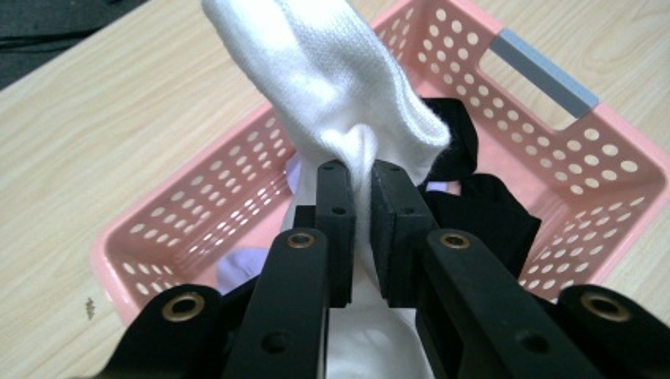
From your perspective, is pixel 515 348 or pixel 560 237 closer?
pixel 515 348

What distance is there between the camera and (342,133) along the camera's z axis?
119 millimetres

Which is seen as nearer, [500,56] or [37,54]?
[500,56]

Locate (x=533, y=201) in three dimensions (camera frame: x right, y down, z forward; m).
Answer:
(0.166, 0.010, 0.286)

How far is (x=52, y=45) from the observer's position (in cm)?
109.2

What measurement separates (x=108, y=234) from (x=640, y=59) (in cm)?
47.4

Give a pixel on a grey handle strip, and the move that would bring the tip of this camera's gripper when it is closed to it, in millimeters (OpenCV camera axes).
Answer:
(541, 71), offset (130, -82, 119)

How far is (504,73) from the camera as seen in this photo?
325 mm

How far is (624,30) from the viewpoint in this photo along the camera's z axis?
13.46 inches

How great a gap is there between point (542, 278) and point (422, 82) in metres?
0.189

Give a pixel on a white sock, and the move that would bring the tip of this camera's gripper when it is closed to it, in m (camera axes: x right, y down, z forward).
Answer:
(348,87), offset (-0.006, -0.035, 0.000)

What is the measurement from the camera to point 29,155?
29.5 centimetres

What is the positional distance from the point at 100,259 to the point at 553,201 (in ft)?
1.080

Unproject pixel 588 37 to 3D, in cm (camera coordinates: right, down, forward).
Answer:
(25.2, -15.2, 33.8)

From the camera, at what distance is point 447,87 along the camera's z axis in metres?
0.300

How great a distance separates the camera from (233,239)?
0.273 m

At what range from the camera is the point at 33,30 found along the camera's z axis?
110.6cm

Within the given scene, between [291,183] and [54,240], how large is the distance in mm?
198

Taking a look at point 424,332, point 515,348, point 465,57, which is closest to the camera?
point 515,348
